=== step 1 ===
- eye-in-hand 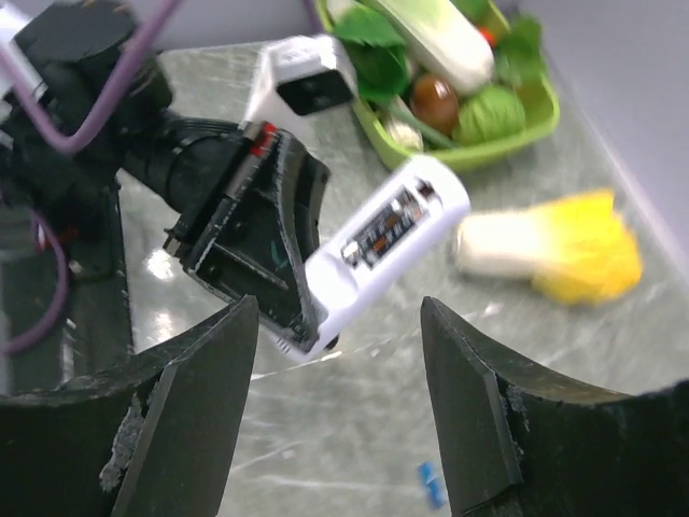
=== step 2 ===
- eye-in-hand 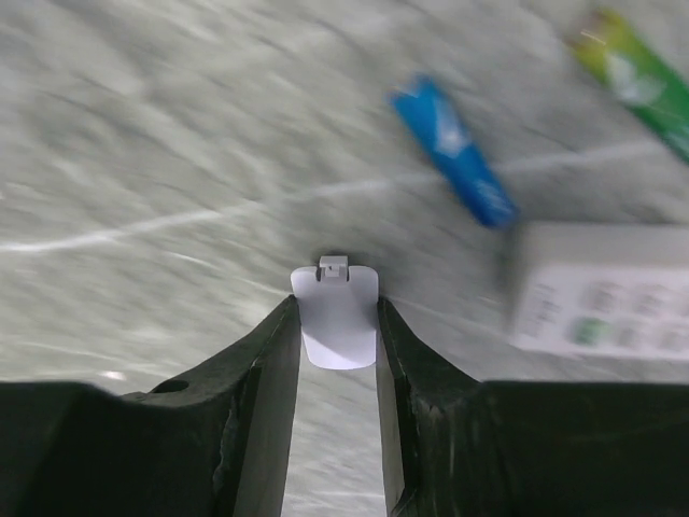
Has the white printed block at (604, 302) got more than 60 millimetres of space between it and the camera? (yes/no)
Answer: Yes.
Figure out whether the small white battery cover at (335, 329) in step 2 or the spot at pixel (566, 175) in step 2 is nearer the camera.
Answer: The spot at pixel (566, 175) in step 2.
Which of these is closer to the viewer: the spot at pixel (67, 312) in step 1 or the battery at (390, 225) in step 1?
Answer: The battery at (390, 225) in step 1.
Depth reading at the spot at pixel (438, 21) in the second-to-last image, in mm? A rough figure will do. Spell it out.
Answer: Five hundred twenty-one millimetres.
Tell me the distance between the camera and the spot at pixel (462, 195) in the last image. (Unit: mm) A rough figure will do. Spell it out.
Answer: One hundred eight millimetres.
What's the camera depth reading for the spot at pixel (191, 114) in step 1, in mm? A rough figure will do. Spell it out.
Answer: Five hundred ninety-eight millimetres.
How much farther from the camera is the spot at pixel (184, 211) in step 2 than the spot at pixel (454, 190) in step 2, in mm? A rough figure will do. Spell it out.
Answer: Twenty-four millimetres.
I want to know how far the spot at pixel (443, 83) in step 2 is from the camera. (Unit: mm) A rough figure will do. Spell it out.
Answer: Ninety-seven millimetres.
